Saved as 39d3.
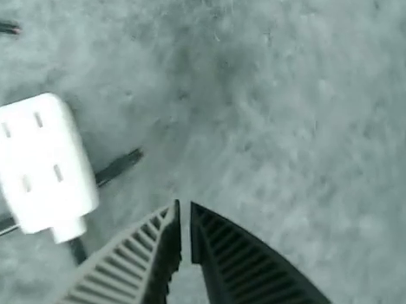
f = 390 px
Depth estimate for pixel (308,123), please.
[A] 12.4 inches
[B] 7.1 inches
B
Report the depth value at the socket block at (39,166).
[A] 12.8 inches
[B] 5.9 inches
B
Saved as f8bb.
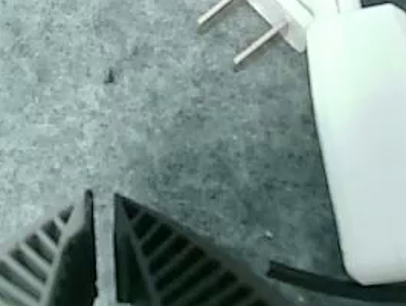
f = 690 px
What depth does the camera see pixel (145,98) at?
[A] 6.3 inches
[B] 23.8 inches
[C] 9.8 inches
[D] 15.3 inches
A
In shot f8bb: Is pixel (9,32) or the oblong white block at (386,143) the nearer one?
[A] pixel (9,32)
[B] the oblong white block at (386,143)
B
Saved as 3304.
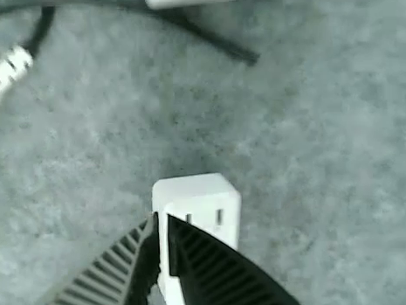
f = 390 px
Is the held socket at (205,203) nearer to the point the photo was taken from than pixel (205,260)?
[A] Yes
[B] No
B
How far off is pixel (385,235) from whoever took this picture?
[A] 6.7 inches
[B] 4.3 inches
A
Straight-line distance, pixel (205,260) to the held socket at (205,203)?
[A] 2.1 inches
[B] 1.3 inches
B
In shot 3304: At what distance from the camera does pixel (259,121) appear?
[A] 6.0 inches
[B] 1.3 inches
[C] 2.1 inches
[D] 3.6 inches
A
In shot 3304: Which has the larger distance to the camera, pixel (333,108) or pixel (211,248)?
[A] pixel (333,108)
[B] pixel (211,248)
A
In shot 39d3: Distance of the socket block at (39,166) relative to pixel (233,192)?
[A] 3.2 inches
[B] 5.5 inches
A
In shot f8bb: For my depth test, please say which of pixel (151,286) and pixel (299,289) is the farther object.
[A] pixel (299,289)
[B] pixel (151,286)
A
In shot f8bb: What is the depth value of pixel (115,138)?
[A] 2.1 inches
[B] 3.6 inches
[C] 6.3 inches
C
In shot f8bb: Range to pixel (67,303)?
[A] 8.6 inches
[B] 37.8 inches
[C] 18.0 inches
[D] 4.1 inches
D
